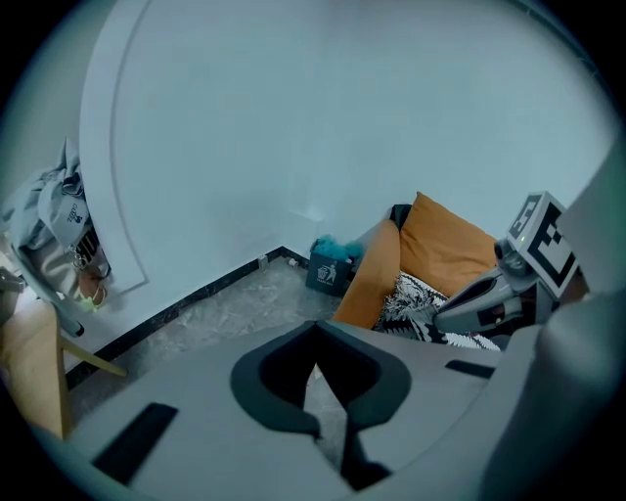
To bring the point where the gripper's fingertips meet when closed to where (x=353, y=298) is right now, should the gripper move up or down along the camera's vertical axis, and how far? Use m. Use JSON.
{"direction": "down", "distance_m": 0.050}

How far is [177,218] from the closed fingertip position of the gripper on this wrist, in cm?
62.5

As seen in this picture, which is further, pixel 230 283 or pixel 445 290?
pixel 230 283

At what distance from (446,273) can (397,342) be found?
0.664 metres

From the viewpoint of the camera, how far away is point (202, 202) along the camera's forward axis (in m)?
0.497

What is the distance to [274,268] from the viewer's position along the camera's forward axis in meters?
1.017

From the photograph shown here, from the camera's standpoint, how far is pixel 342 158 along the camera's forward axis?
0.788 m

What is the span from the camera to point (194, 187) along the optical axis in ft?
1.447

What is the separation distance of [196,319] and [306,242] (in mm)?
786

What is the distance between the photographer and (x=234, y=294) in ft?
2.467

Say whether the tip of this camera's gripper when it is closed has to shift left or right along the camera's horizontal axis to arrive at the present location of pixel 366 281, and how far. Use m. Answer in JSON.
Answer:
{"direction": "right", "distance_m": 0.097}

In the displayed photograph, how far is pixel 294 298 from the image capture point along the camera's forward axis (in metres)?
0.837

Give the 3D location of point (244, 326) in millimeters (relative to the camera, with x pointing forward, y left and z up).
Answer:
(618, 326, -360)

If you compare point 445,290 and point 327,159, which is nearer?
point 445,290

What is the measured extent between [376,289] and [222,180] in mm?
680

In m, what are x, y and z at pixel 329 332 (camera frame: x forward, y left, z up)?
(0.087, -0.010, -0.052)

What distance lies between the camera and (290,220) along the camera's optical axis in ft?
3.334

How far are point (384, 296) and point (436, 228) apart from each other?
19.74 inches

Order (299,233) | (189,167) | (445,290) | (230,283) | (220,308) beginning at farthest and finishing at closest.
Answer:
(299,233), (230,283), (220,308), (445,290), (189,167)

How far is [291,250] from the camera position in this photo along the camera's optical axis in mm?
1093

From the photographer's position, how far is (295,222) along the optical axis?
3.276 feet

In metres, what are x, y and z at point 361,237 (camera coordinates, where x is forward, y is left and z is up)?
(0.901, -0.303, 0.082)

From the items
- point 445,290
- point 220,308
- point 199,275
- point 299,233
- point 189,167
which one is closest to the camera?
point 189,167

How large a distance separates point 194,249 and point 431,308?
76.5cm

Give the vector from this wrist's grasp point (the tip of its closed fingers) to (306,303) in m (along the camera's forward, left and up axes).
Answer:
(0.716, 0.045, -0.257)

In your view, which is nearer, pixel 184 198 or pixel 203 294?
pixel 184 198

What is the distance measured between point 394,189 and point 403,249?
1.150 ft
